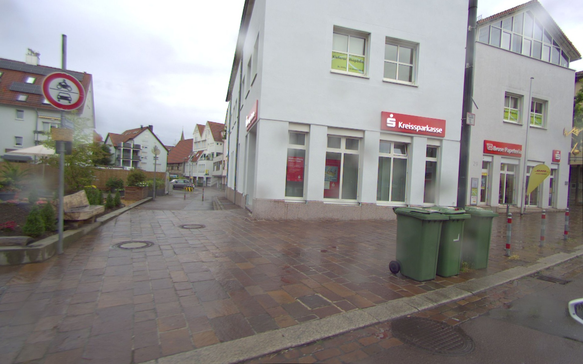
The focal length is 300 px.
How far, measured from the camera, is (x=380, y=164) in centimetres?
1193

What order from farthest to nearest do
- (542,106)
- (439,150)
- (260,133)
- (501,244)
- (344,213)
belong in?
1. (542,106)
2. (439,150)
3. (344,213)
4. (260,133)
5. (501,244)

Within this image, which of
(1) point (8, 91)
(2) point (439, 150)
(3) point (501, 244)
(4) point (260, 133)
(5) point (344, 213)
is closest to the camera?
(3) point (501, 244)

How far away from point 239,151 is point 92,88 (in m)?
10.4

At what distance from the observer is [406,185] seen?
11.8m

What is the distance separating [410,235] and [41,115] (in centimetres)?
4258

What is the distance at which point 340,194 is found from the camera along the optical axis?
11.5m

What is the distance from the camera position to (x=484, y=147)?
16.1m

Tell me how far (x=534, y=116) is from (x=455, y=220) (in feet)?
59.1

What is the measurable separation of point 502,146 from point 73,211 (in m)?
19.3

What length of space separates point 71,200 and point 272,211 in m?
5.53

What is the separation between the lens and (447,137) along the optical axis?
478 inches

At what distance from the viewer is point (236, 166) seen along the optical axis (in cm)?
1727

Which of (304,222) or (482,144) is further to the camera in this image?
(482,144)

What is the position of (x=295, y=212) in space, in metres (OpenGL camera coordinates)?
(0.05, -0.95, -10.41)

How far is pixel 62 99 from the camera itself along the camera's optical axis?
16.4 feet

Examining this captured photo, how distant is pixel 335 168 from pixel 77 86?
8176 millimetres

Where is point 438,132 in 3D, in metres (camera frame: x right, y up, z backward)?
(5.77, 2.00, -11.90)

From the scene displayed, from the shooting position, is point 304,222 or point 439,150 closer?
point 304,222

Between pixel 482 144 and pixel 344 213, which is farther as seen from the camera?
pixel 482 144

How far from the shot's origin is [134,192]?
1595 centimetres

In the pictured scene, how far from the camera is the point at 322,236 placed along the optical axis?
10.8 m

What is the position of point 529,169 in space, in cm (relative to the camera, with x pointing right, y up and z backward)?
(1312, 77, -1662)
